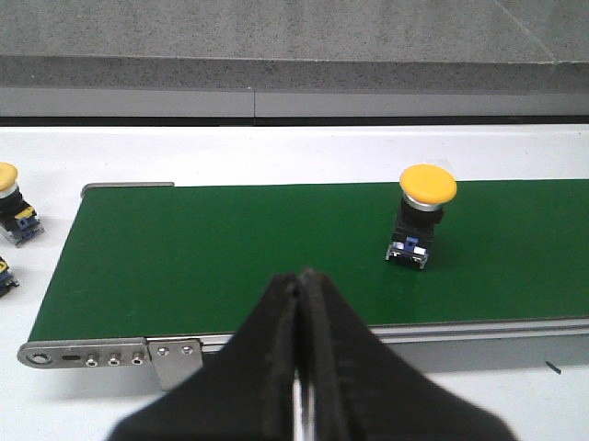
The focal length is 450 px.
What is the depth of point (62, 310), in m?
0.308
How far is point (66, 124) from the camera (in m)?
0.580
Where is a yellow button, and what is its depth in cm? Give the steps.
Location: (426, 183)
Opposite edges: (400, 183), (456, 183)
Apparent span = 456 − 400 = 56 px
Real span ≈ 3.8 cm
Depth = focal length × real span / apparent span = 450 × 3.8 / 56 = 30.5 cm
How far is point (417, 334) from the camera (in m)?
0.315
